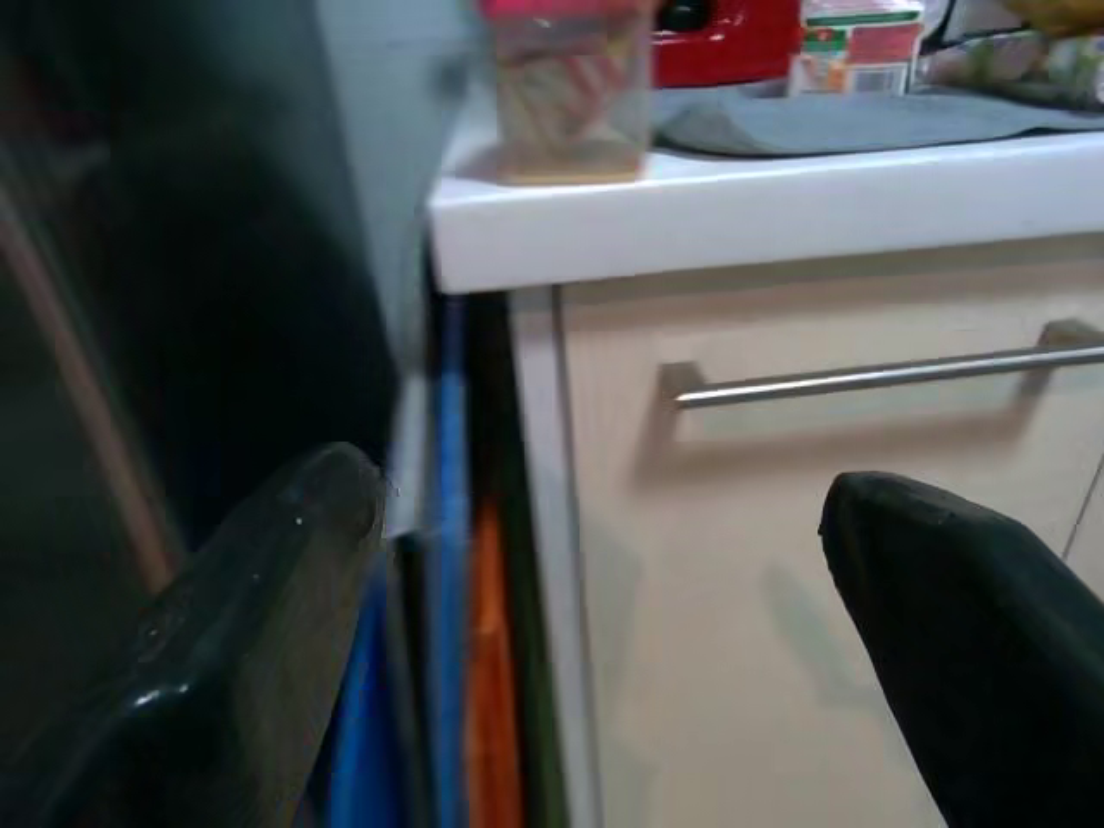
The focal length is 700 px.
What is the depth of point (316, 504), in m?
0.079
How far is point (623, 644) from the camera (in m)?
0.392
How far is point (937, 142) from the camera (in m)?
0.283
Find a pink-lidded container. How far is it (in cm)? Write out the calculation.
Position in the image: (573, 59)
Edges: (499, 92), (649, 92)
Size in pixels = 649 − 499 = 150 px
Physical size ≈ 5.4 cm
Depth = focal length × physical size ÷ size in pixels = 700 × 5.4 ÷ 150 = 25.2 cm
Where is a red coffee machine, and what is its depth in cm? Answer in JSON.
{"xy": [711, 42], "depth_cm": 54.7}
